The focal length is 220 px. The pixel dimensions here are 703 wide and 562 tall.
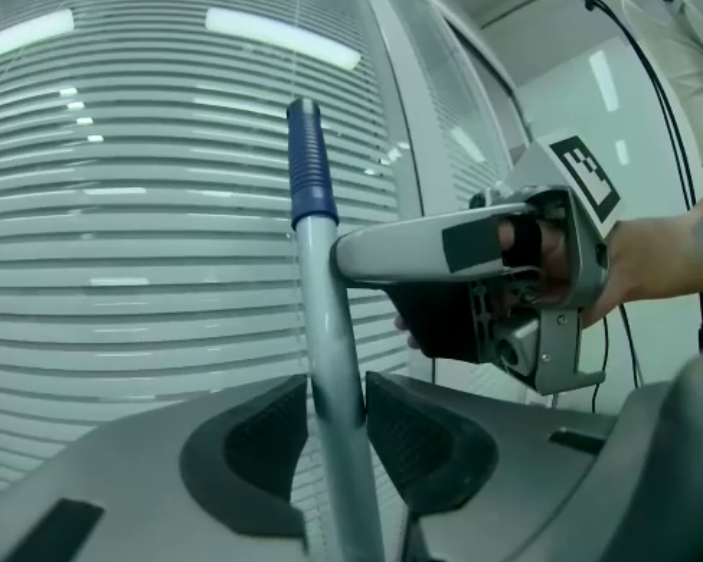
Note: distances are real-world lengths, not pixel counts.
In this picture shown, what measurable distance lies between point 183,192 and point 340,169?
16.3 centimetres

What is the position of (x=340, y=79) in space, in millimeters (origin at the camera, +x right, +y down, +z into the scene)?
(-8, -282, 234)

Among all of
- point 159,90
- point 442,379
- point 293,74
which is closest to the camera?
point 159,90

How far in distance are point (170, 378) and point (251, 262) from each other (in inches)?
4.52

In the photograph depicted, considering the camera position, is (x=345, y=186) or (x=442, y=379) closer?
(x=345, y=186)

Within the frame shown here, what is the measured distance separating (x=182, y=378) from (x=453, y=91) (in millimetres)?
754

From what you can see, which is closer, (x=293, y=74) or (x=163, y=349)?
(x=163, y=349)

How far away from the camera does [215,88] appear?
14.6cm

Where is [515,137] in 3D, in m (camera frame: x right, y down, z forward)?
(1.103, -0.906, 1.088)

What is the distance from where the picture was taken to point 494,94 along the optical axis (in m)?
1.02

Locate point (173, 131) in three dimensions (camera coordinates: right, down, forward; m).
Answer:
(-0.156, -0.132, 0.129)

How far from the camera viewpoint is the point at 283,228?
0.18m

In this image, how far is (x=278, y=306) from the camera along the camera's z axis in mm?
181

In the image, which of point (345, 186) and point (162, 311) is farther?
point (345, 186)

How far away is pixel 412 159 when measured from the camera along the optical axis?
11.10 inches

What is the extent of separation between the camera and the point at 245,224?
0.546 feet

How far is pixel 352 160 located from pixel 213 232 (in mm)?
175

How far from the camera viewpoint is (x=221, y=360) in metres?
0.15

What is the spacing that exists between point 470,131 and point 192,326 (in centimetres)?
65.0

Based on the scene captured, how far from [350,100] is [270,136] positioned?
14.7 centimetres

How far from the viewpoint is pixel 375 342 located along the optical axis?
24.2cm

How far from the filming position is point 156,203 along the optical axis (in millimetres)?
126

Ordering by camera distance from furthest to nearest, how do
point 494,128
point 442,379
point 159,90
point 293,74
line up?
point 494,128
point 442,379
point 293,74
point 159,90
